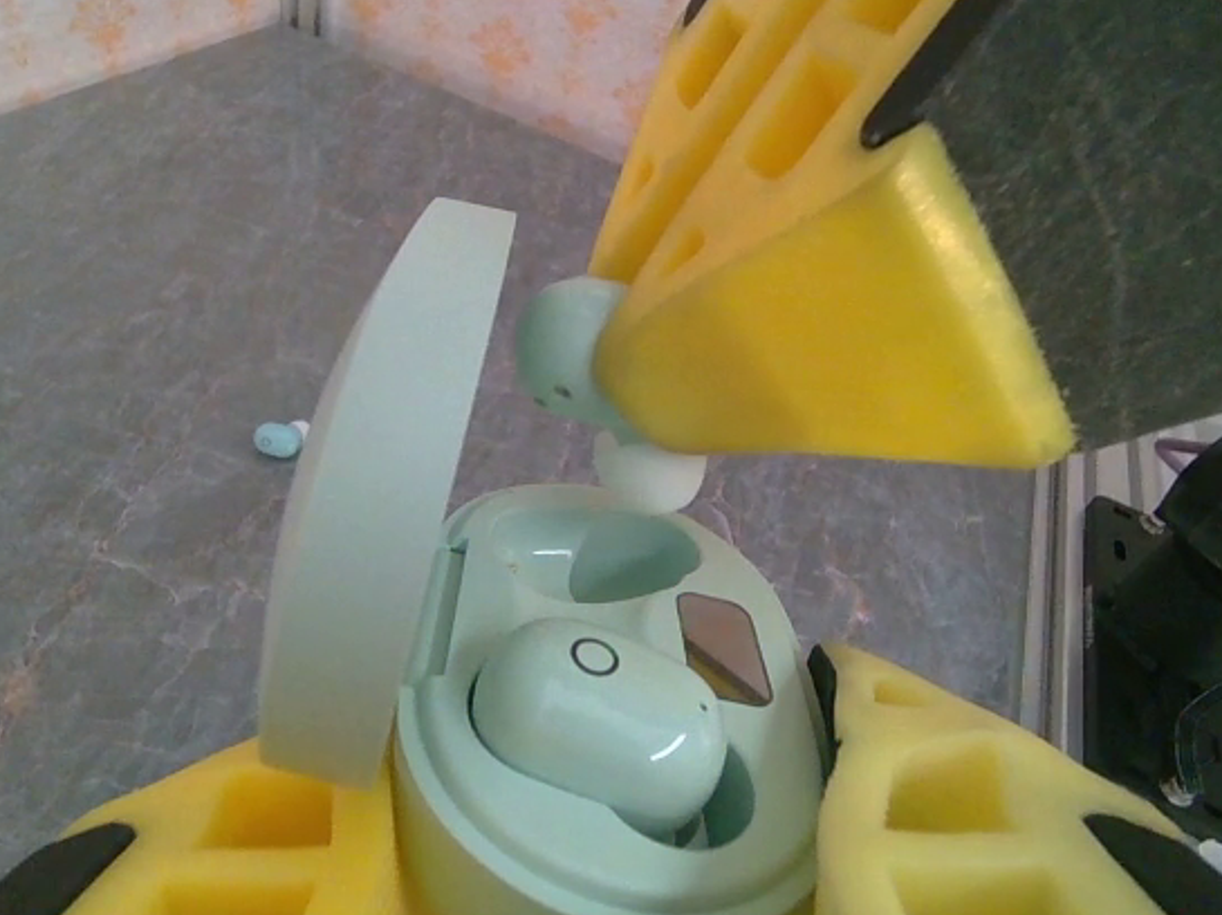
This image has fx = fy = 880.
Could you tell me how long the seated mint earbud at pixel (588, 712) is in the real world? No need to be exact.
2 cm.
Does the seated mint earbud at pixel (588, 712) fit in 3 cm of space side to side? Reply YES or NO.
YES.
